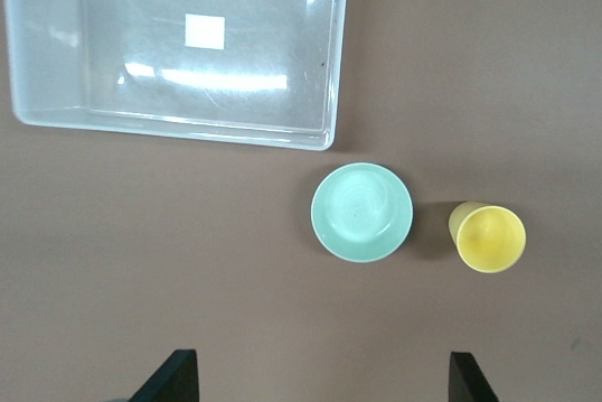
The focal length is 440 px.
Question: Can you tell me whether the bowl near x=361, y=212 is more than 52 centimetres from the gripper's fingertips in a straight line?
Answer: No

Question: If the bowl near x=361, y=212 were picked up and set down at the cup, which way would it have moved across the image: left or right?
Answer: Right

